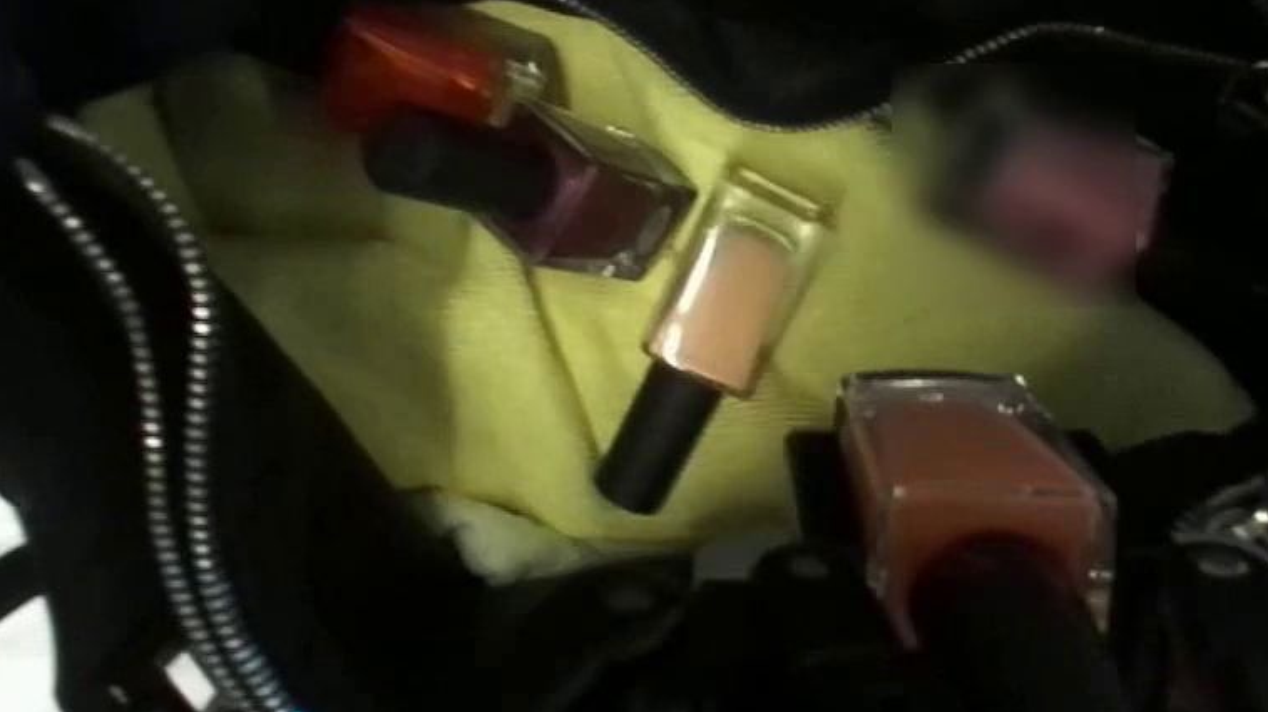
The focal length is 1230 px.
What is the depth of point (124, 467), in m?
0.176
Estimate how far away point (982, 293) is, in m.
0.271
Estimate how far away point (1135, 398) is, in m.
0.275
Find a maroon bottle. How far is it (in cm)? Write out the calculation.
Pixel: (562, 184)
Edges: (498, 236), (560, 111)
Span in the image = √((560 - 498)² + (236 - 111)²) = 140 px
Physical span ≈ 2.8 cm
Distance = focal length × physical span / span in the image = 1230 × 2.8 / 140 = 24.6 cm
